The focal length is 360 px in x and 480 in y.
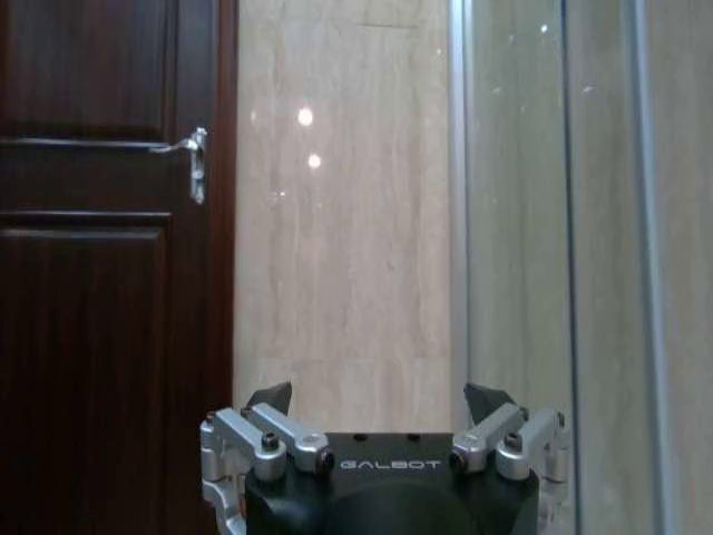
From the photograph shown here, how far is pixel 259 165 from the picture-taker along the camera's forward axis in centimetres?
83.2

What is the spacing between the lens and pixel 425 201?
86.0 centimetres

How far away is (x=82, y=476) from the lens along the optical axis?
86.8cm

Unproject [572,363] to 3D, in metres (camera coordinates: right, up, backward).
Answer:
(0.270, -0.086, -0.463)

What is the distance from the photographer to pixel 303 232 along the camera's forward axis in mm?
832

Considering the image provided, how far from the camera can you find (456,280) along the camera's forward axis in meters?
0.831

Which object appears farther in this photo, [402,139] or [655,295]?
[402,139]

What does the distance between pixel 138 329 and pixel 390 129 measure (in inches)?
28.23

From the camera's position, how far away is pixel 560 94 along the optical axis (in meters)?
0.503

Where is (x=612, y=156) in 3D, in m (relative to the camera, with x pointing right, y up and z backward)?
(0.305, 0.108, -0.439)

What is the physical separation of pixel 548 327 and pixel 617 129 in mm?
209

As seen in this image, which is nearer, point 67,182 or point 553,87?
point 553,87

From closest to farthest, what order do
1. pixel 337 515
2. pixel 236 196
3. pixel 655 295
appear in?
pixel 337 515
pixel 655 295
pixel 236 196

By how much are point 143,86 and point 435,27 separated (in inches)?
29.36

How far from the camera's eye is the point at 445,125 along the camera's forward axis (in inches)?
34.43

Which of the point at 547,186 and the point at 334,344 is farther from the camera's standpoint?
the point at 334,344

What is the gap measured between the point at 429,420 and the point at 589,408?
0.427 m

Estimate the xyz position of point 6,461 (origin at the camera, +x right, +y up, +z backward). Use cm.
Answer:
(-84.5, -33.3, -85.3)

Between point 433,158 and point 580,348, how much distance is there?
507 millimetres

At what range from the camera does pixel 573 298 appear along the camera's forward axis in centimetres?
46.9

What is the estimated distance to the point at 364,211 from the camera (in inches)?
33.32

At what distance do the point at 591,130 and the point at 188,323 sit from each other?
0.873 meters

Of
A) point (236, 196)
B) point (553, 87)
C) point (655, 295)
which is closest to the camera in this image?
point (655, 295)
